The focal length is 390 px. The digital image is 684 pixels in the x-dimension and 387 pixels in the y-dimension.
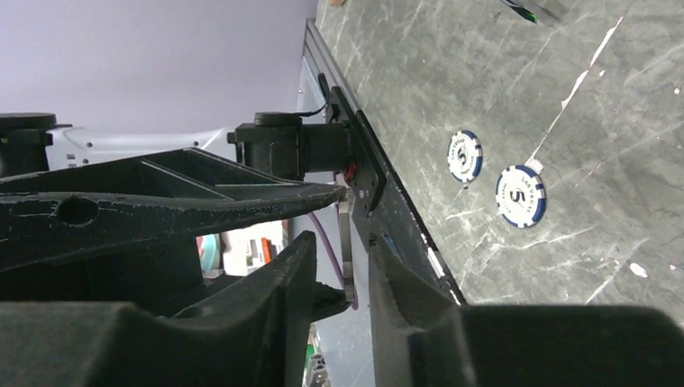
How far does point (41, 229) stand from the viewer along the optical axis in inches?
4.27

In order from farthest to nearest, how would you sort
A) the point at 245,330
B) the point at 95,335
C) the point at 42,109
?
the point at 42,109 > the point at 245,330 > the point at 95,335

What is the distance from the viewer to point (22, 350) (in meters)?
0.032

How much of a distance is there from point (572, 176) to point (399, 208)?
212 mm

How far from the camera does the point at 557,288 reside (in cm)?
22.5

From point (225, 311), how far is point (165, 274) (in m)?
0.109

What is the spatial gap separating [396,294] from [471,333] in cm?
5.3

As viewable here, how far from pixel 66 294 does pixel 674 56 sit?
250 mm

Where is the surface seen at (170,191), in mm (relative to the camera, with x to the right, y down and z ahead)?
(-65, -1, 150)

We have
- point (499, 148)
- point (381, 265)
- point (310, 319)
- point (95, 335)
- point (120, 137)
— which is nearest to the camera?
point (95, 335)

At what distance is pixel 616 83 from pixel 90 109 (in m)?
0.763

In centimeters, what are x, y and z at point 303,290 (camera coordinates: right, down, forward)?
(-1.1, 2.8, 11.2)

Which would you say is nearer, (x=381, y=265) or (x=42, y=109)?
(x=381, y=265)

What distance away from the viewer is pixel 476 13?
272 millimetres

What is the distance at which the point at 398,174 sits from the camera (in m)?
0.409

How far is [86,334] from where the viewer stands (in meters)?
0.033

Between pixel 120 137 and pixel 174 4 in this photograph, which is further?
pixel 174 4

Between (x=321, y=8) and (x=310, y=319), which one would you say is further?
(x=321, y=8)

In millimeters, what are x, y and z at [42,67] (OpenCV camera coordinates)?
(-463, -196, 616)

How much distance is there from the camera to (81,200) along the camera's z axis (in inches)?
4.43

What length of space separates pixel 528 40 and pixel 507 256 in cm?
13.9

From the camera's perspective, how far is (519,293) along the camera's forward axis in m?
0.254

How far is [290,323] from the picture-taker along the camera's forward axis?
9.3 centimetres
